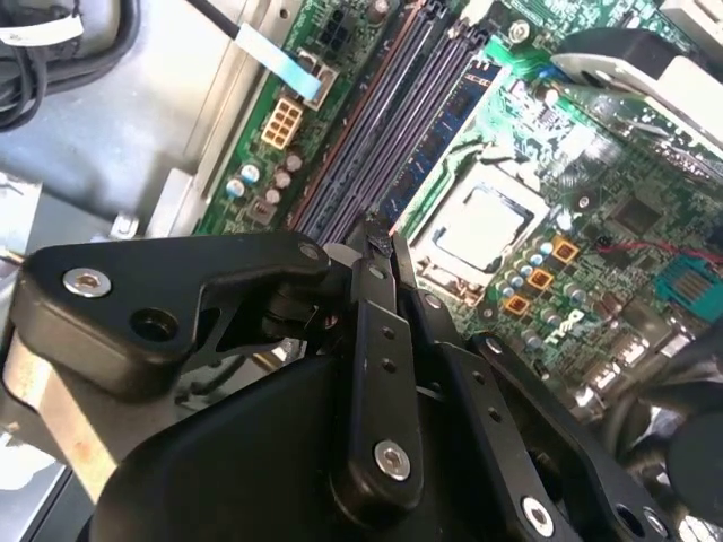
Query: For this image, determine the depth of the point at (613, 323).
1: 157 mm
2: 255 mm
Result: 2
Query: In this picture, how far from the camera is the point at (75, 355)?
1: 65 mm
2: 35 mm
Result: 1
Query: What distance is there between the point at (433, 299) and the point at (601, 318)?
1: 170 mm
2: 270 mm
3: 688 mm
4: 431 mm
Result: 1
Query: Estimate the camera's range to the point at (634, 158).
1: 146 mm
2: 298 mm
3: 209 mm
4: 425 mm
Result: 3
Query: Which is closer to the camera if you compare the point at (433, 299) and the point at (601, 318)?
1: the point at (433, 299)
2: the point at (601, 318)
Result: 1
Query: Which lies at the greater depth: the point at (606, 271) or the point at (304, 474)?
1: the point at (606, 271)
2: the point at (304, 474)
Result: 1
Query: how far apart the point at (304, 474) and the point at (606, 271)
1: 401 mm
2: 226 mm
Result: 2
